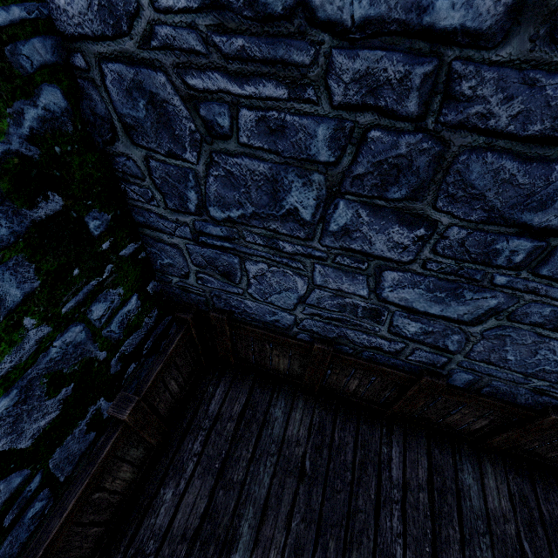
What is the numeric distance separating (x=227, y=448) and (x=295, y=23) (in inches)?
131

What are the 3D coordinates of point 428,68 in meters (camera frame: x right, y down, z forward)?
(0.55, -0.78, 1.03)

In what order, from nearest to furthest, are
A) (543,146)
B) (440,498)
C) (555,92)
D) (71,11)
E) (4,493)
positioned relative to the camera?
(555,92) < (543,146) < (71,11) < (4,493) < (440,498)

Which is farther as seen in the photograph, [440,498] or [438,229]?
[440,498]

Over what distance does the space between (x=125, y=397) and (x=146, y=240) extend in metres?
1.23

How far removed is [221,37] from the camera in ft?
3.78

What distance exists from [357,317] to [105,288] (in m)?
1.89

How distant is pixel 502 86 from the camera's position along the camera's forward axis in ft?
3.29

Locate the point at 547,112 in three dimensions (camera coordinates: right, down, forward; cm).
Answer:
(98, -60, 101)

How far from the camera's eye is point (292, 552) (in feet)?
7.80

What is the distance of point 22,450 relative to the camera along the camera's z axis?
172 centimetres

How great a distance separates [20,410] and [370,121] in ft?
7.99

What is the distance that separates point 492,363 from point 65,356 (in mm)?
2984

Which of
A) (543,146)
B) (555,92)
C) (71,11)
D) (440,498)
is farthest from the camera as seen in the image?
(440,498)

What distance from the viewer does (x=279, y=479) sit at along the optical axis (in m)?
2.71

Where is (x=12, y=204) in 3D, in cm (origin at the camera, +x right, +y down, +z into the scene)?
(-127, -36, 133)

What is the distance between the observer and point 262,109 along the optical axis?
1299 millimetres

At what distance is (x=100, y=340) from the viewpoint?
83.3 inches

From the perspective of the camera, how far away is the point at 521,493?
108 inches

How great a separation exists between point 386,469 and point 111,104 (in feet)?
12.2

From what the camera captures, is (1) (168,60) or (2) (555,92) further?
(1) (168,60)

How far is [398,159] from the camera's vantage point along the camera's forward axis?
1275 millimetres

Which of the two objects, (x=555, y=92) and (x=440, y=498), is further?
(x=440, y=498)
